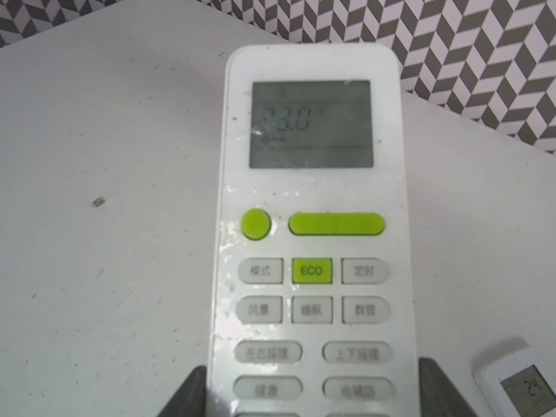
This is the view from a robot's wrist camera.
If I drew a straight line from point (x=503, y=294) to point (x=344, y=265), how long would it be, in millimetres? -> around 287 millimetres
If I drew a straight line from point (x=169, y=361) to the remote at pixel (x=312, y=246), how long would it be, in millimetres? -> around 212 millimetres
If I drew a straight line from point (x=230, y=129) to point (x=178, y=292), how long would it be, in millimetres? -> around 218 millimetres
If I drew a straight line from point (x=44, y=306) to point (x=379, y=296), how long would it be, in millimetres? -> around 291 millimetres
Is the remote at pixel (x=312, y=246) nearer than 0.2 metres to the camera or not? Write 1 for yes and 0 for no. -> 1
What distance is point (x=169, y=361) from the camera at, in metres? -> around 0.25 metres
